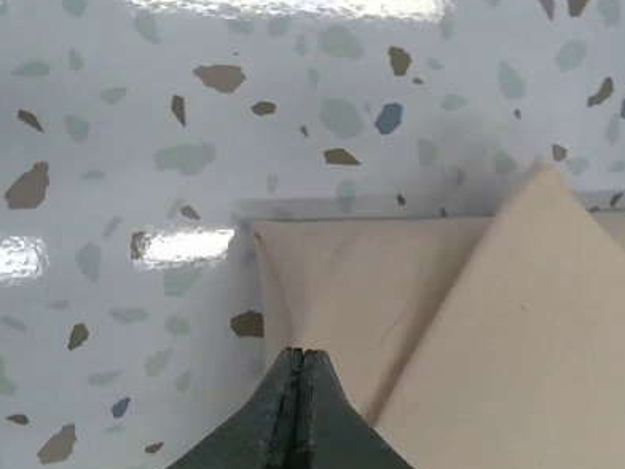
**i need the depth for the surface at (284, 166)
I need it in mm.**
About 283 millimeters from the camera.

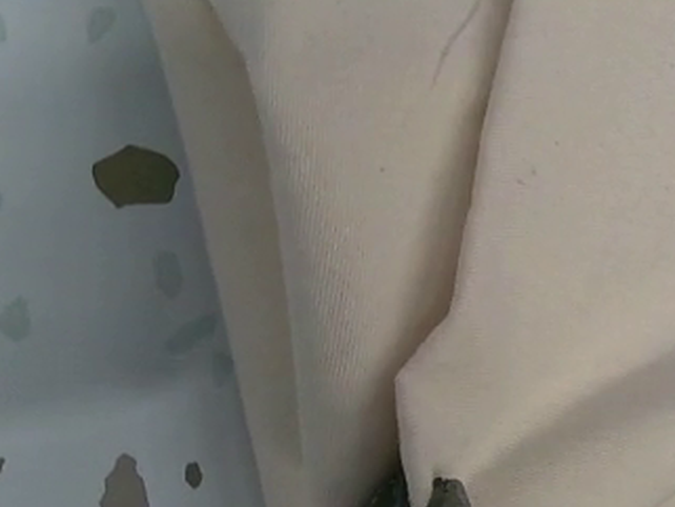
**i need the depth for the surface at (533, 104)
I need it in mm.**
About 171 millimeters from the camera.

